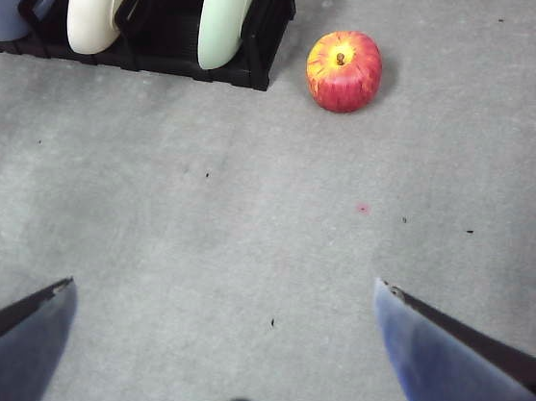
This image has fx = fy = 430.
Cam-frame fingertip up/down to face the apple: up
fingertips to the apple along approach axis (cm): 30.5
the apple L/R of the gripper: right
